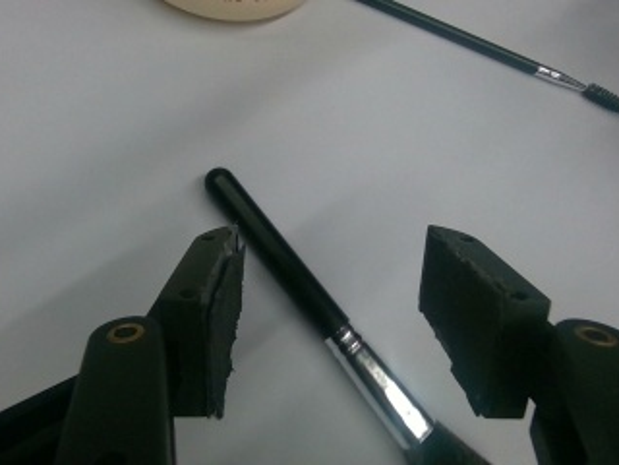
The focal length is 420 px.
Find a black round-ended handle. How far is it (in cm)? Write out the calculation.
Pixel: (300, 283)
Edges: (210, 170), (337, 329)
Apparent span = √((337 - 210)² + (329 - 170)²) = 203 px
True span ≈ 7.4 cm
Depth = focal length · true span / apparent span = 420 · 7.4 / 203 = 15.3 cm
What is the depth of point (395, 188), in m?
0.176
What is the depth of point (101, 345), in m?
0.064
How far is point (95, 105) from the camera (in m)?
0.162
